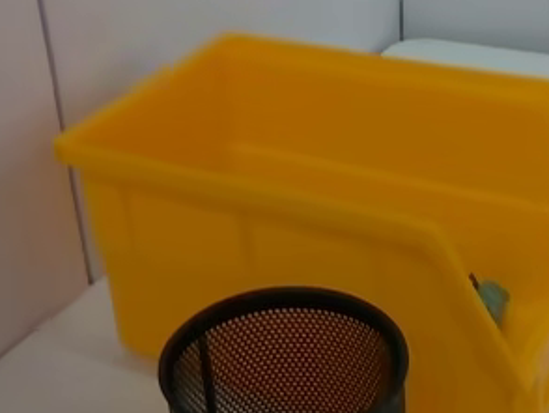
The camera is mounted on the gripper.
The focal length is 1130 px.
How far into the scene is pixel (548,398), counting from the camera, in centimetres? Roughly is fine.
46 centimetres

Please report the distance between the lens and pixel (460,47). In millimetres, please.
884 millimetres

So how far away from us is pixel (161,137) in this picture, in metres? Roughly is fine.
0.56 metres

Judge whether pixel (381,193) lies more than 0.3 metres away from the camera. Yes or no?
yes

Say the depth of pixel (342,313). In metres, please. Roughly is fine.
0.41 metres

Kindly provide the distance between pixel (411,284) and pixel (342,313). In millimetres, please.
37 millimetres

